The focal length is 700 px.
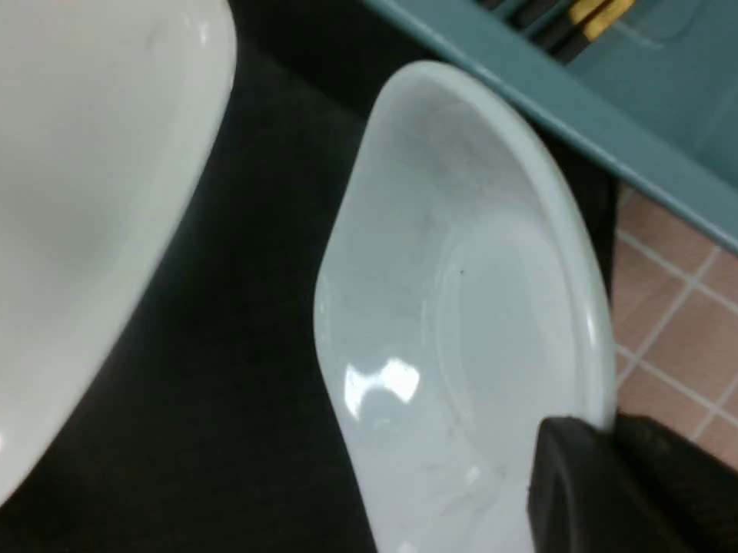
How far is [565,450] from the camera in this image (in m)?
0.098

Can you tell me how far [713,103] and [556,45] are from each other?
0.064 m

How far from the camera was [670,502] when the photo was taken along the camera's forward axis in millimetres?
88

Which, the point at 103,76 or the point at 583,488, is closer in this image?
the point at 583,488

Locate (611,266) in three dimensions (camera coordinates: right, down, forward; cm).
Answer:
(9.3, -0.4, 27.4)

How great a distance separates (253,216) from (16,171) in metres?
0.084

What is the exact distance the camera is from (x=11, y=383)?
0.257 m

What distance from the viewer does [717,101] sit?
0.265 metres

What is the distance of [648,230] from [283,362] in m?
0.150

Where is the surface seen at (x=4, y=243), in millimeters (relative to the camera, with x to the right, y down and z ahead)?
(-131, -12, 247)

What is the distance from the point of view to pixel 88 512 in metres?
0.278

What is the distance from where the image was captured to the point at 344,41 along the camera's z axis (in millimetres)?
248

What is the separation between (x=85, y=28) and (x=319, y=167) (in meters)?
0.091

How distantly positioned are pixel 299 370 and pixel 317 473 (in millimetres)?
45

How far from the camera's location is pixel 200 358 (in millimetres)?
269

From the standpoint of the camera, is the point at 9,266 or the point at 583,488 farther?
the point at 9,266

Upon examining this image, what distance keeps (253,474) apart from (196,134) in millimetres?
137

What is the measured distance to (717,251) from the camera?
10.93 inches

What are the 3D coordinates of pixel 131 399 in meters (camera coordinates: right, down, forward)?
(-0.093, 0.048, 0.270)

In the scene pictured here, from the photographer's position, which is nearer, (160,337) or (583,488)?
(583,488)

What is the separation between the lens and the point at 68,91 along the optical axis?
0.237 meters
